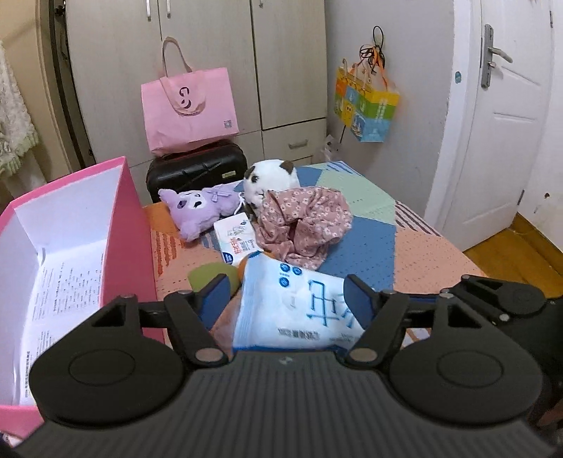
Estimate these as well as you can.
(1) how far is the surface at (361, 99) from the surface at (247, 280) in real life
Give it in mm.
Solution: 787 millimeters
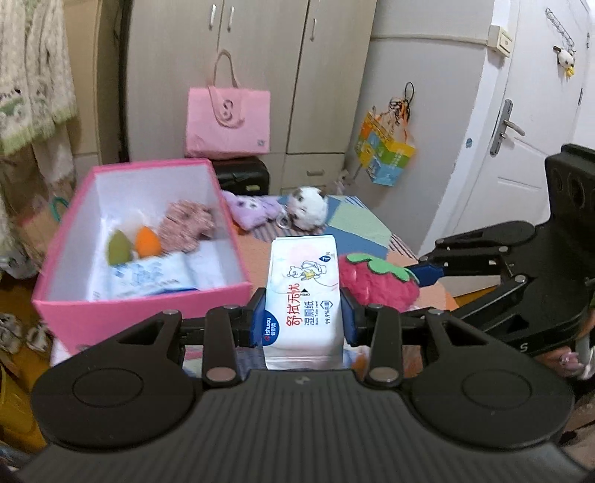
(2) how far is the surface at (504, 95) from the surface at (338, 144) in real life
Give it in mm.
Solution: 831 millimeters
